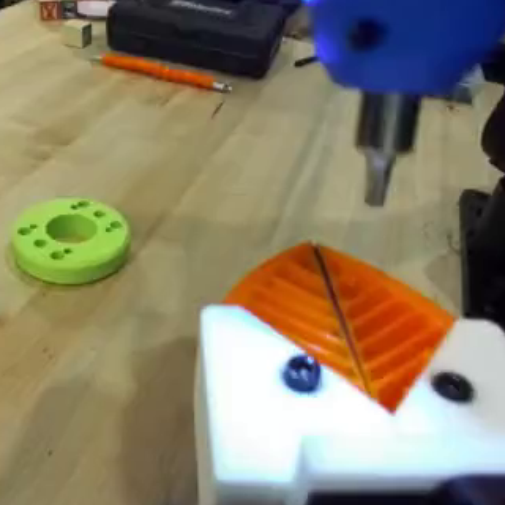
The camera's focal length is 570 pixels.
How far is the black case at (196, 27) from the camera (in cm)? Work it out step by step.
Physical size ≈ 23.1 cm
Endpoints: (111, 11), (278, 44)
Apparent size = √((278 - 111)² + (44 - 11)²) = 170 px
Depth = focal length · physical size / apparent size = 570 · 23.1 / 170 = 77.5 cm
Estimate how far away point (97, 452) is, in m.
0.307
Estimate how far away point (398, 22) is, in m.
0.093
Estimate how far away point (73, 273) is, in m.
0.402
